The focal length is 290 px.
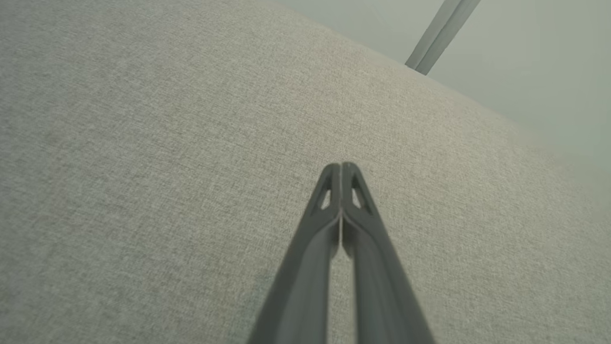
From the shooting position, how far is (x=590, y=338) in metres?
0.185

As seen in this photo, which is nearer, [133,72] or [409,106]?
[133,72]

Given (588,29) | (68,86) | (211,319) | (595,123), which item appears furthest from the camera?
(595,123)

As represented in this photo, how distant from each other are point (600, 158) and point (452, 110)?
0.830 metres

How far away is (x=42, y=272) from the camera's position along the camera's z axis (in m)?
0.126

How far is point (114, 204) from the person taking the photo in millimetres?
148

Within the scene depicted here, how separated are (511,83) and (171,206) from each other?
835mm

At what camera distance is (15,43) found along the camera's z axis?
0.189 meters

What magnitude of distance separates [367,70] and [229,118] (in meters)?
0.193

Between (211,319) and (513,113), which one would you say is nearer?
(211,319)

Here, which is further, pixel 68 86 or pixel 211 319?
pixel 68 86

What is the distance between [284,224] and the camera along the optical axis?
0.551 feet

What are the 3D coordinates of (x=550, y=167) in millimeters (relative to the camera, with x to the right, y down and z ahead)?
(309, -5, 330)

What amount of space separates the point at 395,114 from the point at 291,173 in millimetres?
141

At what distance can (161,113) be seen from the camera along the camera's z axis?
18.8 cm

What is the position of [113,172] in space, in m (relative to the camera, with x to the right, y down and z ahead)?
(-0.100, 0.000, 0.157)

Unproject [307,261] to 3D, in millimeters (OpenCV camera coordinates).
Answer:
(1, 20, 66)

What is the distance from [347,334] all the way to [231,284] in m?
0.063

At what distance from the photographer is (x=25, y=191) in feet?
0.458

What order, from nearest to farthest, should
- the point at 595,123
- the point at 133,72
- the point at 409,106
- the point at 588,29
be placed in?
1. the point at 133,72
2. the point at 409,106
3. the point at 588,29
4. the point at 595,123

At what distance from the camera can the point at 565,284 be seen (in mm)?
207

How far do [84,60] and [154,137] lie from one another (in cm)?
8.4

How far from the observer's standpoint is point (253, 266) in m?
0.151
